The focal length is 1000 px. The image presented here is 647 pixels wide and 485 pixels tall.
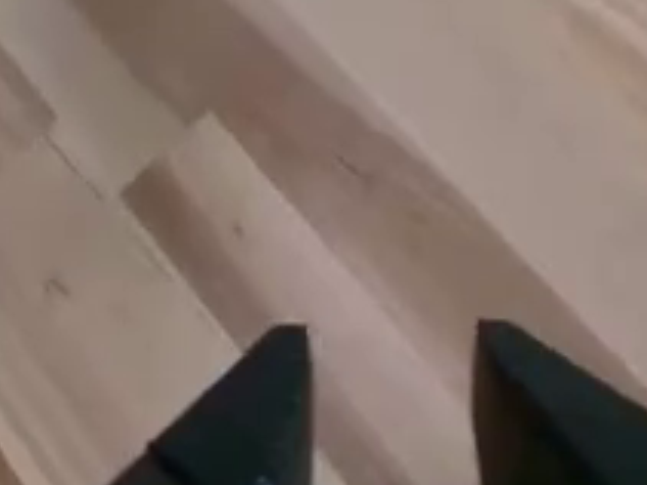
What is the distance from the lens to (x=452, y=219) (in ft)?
1.06

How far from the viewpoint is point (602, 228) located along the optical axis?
12.21 inches

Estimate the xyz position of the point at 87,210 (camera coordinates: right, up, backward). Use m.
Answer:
(-0.085, 0.012, -0.357)

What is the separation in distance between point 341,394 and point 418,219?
6.1 centimetres

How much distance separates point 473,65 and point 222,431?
270mm

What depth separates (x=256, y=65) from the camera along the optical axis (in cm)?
35.1

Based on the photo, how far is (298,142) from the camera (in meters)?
0.34

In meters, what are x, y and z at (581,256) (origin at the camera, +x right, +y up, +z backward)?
(0.079, -0.004, -0.310)

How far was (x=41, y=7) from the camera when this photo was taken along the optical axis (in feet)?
1.24

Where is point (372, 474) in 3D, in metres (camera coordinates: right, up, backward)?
(0.015, -0.072, -0.314)

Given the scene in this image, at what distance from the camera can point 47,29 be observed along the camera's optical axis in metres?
0.38

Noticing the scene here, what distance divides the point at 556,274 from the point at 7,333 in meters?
0.19

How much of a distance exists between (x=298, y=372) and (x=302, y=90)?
0.26m

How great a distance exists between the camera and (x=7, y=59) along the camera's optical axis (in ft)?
1.24

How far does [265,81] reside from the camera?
34.9cm

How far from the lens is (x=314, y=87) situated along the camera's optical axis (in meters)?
0.34

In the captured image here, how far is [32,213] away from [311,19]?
0.12m

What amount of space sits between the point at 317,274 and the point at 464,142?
65 mm
